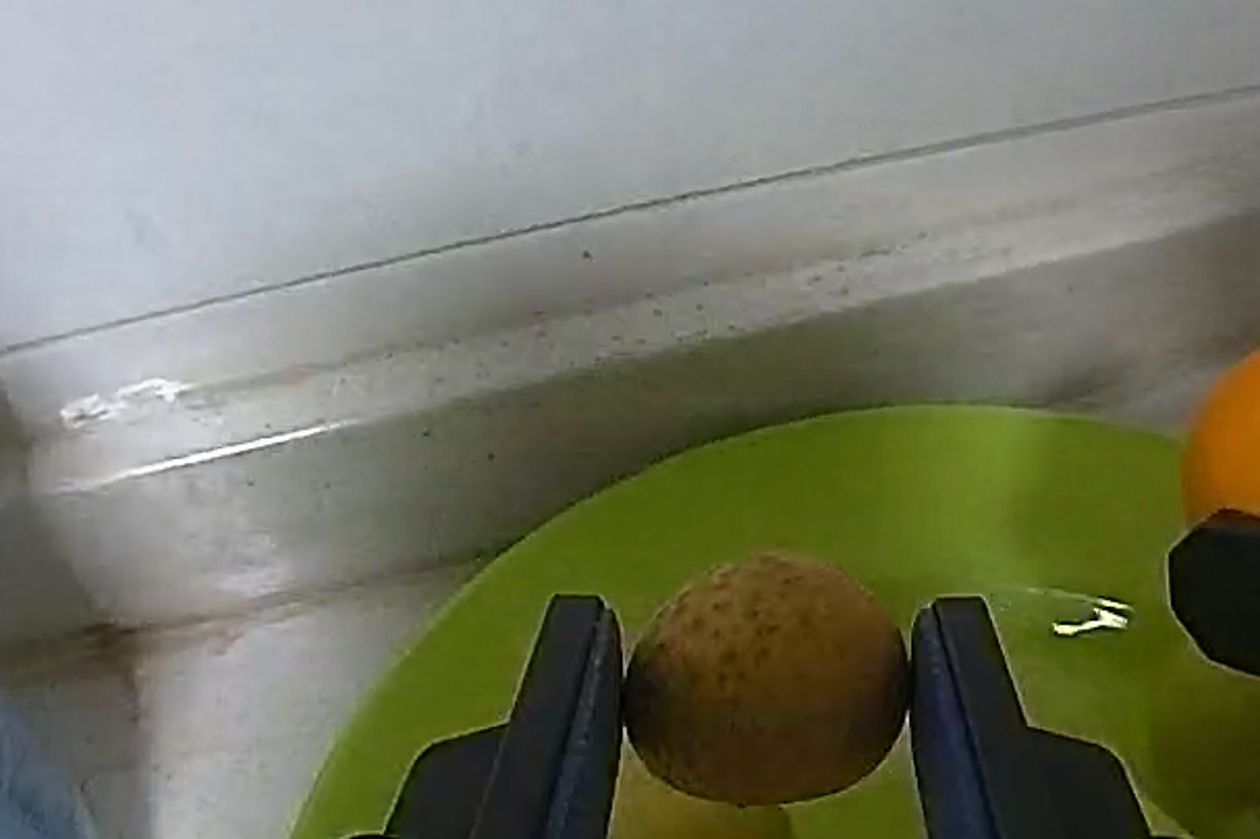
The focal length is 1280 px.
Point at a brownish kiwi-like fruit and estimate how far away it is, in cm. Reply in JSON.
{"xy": [764, 702], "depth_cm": 11.3}
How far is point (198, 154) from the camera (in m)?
0.173
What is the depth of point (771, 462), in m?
0.227
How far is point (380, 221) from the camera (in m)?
0.193
